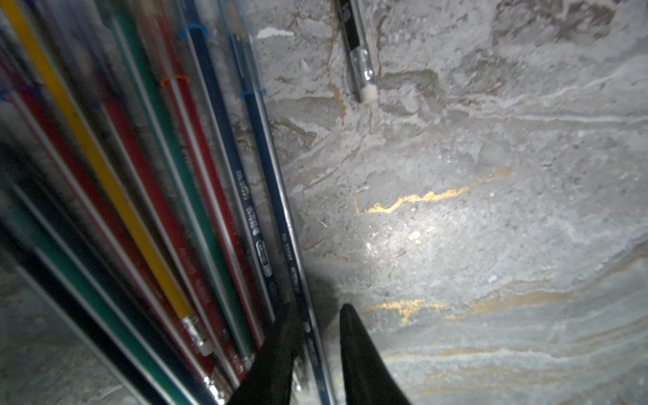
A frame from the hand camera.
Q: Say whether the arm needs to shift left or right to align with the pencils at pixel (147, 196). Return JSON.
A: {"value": "left"}
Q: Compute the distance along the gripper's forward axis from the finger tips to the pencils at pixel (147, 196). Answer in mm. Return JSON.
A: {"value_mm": 18}
